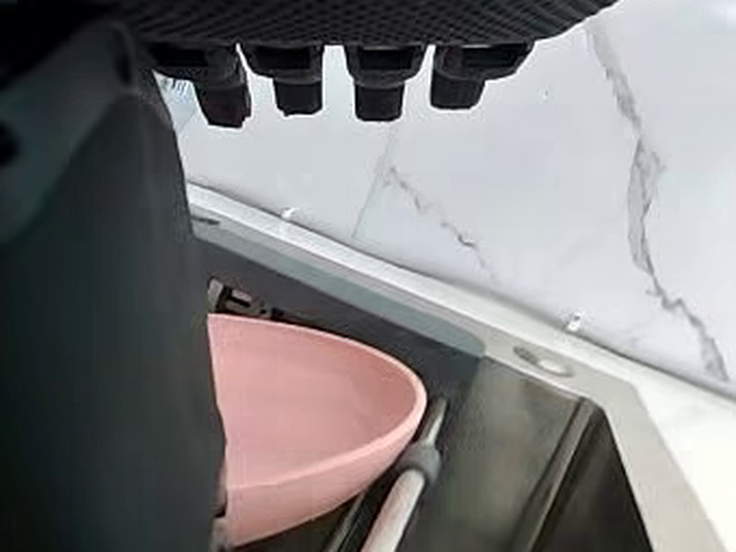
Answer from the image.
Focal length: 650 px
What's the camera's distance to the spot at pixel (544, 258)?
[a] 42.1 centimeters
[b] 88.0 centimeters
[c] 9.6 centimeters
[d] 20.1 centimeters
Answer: [a]
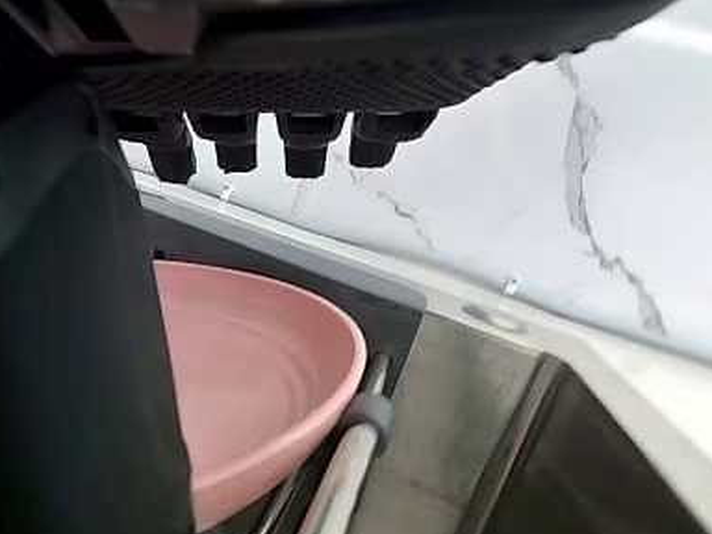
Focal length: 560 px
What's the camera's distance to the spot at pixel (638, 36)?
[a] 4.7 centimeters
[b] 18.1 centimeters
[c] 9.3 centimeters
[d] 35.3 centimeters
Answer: [d]
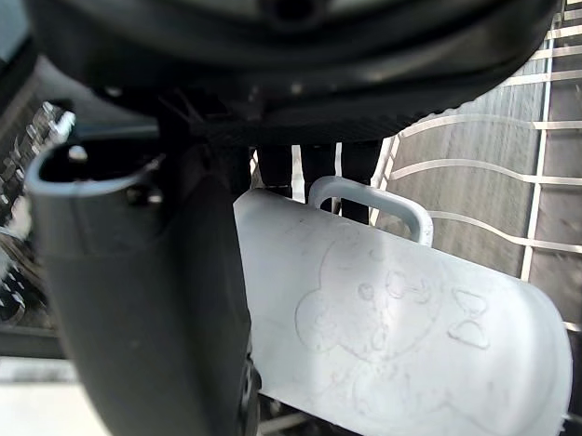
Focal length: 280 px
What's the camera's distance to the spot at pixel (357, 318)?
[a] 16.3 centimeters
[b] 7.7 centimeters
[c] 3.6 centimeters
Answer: [b]
